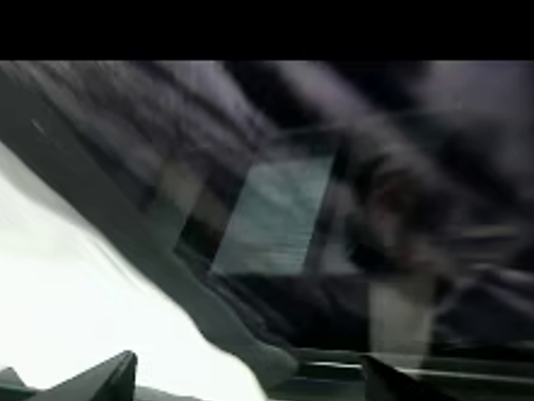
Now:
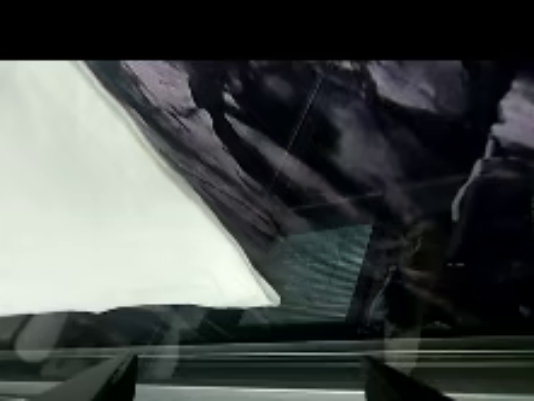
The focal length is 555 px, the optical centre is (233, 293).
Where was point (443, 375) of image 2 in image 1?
[509, 400]
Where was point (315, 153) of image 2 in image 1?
[398, 71]
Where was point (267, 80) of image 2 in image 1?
out of view
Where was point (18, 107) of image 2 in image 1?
out of view
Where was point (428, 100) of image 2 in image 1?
out of view
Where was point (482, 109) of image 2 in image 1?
out of view
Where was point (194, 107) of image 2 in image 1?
out of view
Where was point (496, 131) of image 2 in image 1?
out of view
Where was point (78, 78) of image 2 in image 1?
out of view
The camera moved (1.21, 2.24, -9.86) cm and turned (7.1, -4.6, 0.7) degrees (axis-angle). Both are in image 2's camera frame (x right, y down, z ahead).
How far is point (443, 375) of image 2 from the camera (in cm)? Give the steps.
Same point in image 1: (509, 400)
Lens distortion: small
Corrected for the turn = (509, 400) rotated by (-7.1, 4.6, -0.7) degrees = (579, 476)
Disparity in x = 579 − 443 = 136 px
Pixels from centre = 579 − 233 = 346 px
Depth = (focal length × move right − pixels from centre × move ahead) ÷ disparity = (555 × 1.21 − 346 × (-9.86)) ÷ 136 = (671.55 − (-3411.56)) ÷ 136 = 4083.11 ÷ 136 = 30.0 cm
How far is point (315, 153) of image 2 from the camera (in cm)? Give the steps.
Same point in image 1: (398, 71)
Lens distortion: small
Corrected for the turn = (398, 71) rotated by (-7.1, 4.6, -0.7) degrees = (438, 140)
Disparity in x = 438 − 315 = 123 px
Pixels from centre = 438 − 233 = 205 px
Depth = (focal length × move right − pixels from centre × move ahead) ÷ disparity = (555 × 1.21 − 205 × (-9.86)) ÷ 123 = (671.55 − (-2021.3)) ÷ 123 = 2692.85 ÷ 123 = 21.9 cm
